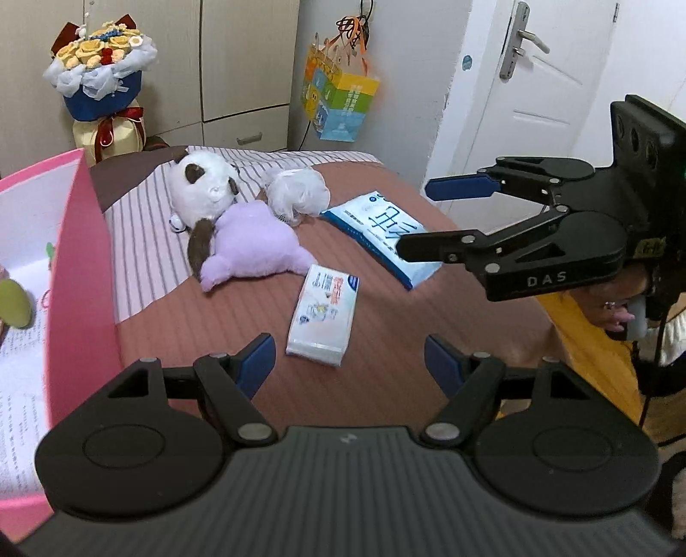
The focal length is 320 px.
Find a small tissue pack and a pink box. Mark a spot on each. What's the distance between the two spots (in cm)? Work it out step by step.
Small tissue pack: pixel (322, 318), depth ≈ 23.5 cm
Pink box: pixel (84, 325), depth ≈ 13.9 cm
Gap across the image ≈ 13.6 cm
Depth gap = 23.5 - 13.9 = 9.6 cm
Total distance = √(gap across the image² + depth gap²) = √(13.6² + 9.6²) = 16.6 cm
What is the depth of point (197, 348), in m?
0.22
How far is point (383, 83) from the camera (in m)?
0.72
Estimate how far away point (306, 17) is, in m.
0.85
